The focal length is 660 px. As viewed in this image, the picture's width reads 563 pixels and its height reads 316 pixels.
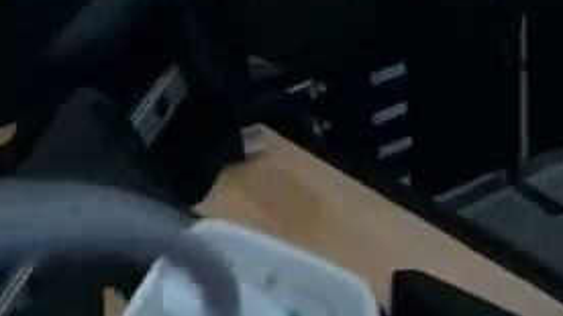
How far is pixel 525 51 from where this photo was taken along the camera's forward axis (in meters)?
1.99

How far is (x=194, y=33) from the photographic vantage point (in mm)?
183

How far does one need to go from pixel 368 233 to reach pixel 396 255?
3.2 centimetres

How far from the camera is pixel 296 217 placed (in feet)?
1.58

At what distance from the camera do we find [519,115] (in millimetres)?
2084

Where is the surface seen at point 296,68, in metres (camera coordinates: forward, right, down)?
(0.713, 0.013, -0.094)

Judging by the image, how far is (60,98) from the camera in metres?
0.16

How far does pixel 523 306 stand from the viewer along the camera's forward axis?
14.39 inches

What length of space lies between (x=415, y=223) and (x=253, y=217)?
0.11 m

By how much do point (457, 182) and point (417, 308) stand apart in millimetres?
2047

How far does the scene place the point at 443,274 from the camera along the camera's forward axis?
0.40 m

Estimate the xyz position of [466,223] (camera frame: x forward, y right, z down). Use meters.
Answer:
(0.449, 0.117, 0.043)

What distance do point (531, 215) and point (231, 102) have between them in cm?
188.7

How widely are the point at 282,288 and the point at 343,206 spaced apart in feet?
1.32

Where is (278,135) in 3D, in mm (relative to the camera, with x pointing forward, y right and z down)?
(620, -5, -20)

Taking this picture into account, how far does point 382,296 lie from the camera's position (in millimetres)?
389

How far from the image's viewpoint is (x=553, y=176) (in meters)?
2.10
